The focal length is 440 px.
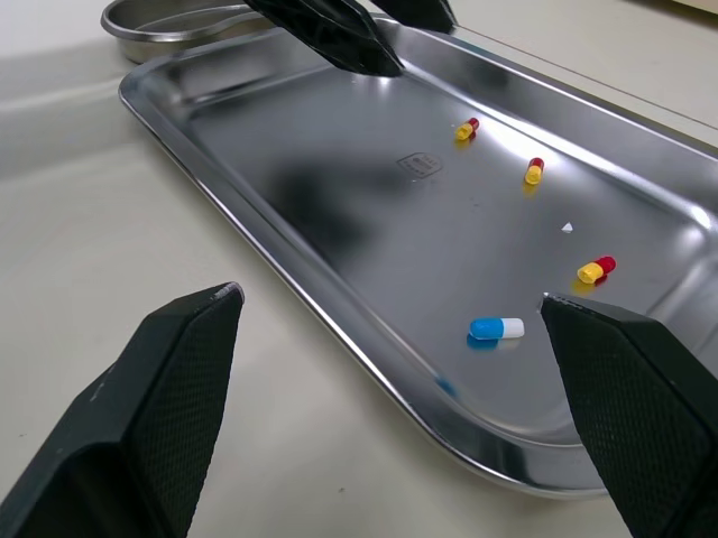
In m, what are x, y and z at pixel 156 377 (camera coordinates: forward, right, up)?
(0.063, -0.029, -0.015)

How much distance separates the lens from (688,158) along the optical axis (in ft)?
0.703

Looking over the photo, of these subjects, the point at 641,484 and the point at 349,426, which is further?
the point at 349,426

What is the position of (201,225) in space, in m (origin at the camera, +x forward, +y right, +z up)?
(0.197, -0.070, 0.022)

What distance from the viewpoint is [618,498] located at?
7.5 centimetres

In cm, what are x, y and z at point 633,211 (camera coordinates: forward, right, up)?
(21.8, 14.0, 3.2)

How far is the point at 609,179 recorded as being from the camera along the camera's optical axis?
235 millimetres

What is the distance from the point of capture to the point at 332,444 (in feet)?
0.435

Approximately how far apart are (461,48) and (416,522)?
0.281 m

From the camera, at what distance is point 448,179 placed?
0.756 ft

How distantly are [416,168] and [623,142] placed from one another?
0.368ft

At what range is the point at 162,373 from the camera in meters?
0.064

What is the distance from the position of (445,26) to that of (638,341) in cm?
22.1

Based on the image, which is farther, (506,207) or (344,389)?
(506,207)

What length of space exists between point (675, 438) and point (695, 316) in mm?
129

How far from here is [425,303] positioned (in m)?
0.173

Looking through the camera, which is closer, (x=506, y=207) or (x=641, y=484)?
(x=641, y=484)

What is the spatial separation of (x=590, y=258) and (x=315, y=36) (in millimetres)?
158

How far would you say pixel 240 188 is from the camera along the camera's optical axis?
217 mm

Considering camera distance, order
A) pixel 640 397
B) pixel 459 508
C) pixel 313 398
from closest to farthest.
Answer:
pixel 640 397 < pixel 459 508 < pixel 313 398

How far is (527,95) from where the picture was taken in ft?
0.863

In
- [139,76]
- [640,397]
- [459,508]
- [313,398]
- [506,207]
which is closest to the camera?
[640,397]

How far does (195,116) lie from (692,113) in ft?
1.064
